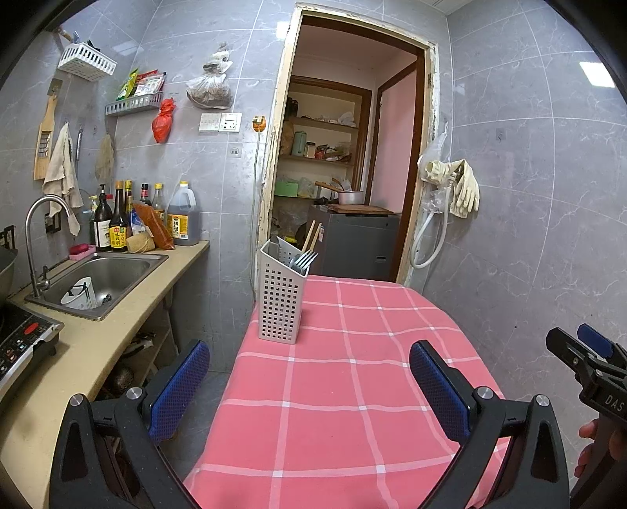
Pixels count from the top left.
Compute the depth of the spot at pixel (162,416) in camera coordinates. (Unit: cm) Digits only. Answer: 6.1
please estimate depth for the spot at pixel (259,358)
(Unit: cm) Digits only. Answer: 37.4
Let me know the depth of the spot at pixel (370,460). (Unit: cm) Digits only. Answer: 20.5
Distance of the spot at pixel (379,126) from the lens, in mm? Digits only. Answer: 1816
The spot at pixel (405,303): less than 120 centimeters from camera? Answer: yes
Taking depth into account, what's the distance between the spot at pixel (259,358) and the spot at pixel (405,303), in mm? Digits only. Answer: 422
